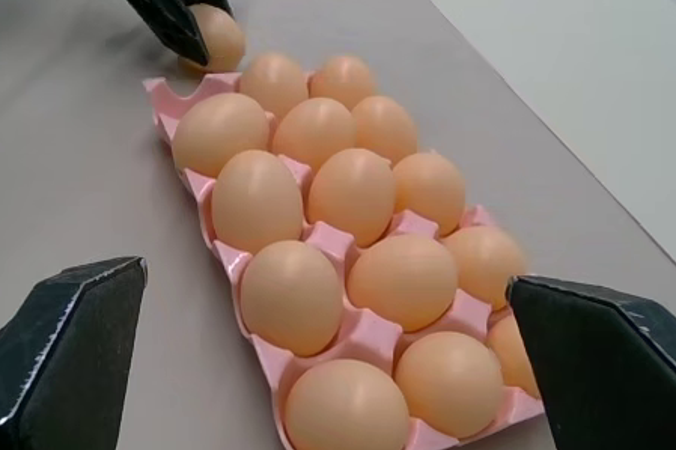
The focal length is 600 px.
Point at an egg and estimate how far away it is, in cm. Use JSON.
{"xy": [345, 413], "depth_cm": 19.2}
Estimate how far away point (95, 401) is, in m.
0.076
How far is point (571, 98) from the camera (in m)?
0.477
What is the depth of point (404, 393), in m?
0.215
